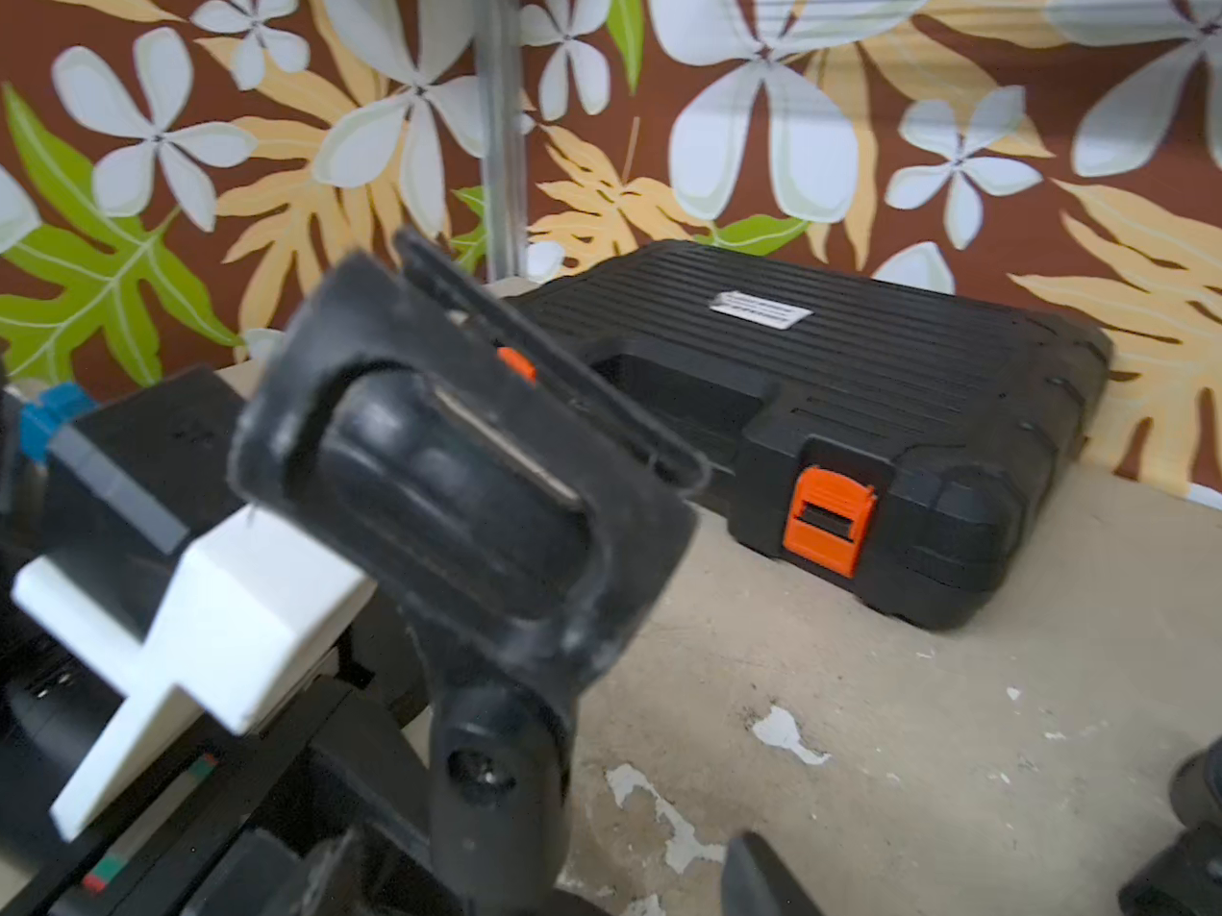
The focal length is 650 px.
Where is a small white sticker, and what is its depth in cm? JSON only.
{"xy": [743, 305], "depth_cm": 47.4}
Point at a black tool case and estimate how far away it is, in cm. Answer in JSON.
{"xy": [885, 417], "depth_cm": 33.5}
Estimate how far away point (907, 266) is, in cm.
51.2
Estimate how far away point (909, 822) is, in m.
0.250
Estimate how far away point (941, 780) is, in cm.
26.3
